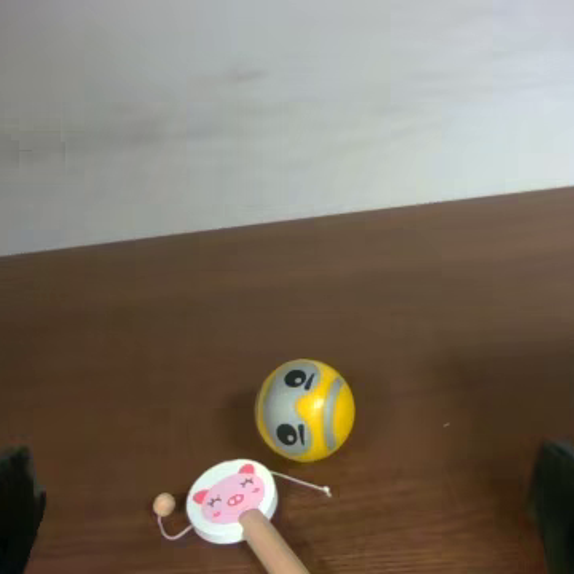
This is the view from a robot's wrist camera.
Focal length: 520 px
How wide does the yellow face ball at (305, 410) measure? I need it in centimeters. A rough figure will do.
6 centimeters.
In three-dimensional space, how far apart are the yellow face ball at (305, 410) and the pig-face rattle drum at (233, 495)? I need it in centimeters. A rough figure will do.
6 centimeters.
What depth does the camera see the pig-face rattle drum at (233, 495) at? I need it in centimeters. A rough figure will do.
28 centimeters.
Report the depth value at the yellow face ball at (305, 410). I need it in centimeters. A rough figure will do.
28 centimeters.
